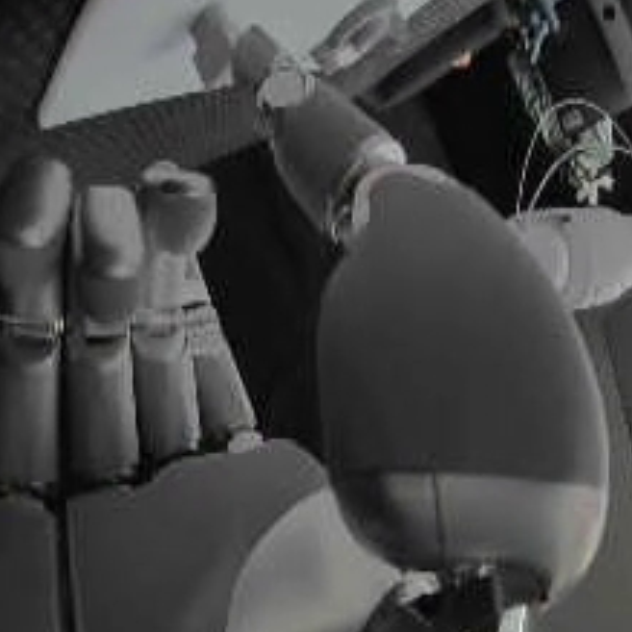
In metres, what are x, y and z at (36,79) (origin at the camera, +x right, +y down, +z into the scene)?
(-0.104, -0.068, 0.109)

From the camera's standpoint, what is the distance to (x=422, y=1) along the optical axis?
34.8cm

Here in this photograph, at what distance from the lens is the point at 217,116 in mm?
312

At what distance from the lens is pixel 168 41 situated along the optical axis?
140mm

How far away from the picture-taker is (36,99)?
0.12 metres

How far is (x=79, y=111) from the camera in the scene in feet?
0.46

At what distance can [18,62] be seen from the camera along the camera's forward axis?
94 mm

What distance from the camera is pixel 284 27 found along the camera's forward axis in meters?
0.21

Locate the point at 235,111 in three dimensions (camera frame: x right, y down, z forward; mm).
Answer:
(-73, -150, 330)

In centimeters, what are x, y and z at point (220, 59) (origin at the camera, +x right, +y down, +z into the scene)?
(-3.6, -8.0, 13.4)

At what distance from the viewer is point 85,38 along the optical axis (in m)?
0.10

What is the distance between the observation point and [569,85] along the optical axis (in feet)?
3.34
